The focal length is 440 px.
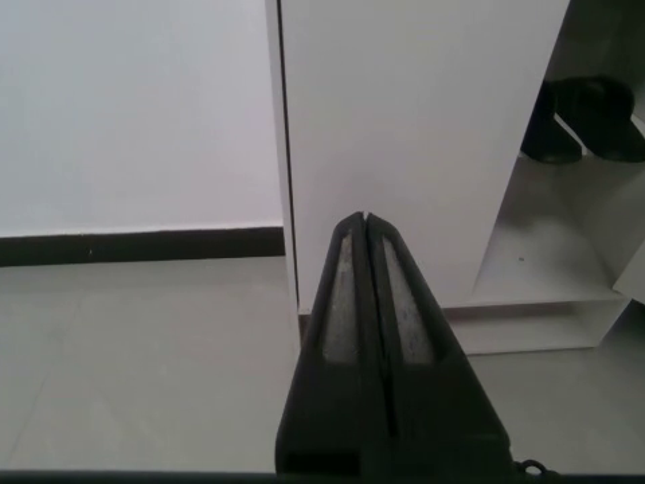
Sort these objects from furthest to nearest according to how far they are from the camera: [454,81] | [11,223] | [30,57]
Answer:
1. [11,223]
2. [30,57]
3. [454,81]

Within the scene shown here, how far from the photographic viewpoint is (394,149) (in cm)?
44.7

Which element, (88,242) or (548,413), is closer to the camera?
(548,413)

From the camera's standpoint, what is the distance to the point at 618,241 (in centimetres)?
66.6

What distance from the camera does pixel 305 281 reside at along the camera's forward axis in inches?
22.11

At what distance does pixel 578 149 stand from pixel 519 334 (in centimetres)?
35.0

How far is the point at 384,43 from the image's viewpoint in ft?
1.230

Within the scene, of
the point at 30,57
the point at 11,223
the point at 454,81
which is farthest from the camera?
the point at 11,223

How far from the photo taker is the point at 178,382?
28.12 inches

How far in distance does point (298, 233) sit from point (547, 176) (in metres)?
0.585

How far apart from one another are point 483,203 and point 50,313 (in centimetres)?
77.7

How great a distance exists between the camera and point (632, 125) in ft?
1.884

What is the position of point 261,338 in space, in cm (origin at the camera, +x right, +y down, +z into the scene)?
(-10.8, 17.0, 77.4)

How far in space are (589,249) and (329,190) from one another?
51.5 centimetres

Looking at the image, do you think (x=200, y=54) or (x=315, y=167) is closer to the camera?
(x=315, y=167)

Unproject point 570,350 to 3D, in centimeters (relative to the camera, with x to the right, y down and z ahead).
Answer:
(43.7, 19.1, 76.1)

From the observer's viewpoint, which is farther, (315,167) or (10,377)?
(10,377)

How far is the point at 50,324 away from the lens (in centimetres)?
80.0

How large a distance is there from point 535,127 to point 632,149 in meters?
0.117

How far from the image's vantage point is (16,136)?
0.729 metres

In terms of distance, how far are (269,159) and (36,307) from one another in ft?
1.713

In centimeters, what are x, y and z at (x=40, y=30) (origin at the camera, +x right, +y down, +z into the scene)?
(-39.7, -29.8, 62.5)

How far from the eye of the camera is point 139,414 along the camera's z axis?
26.65 inches
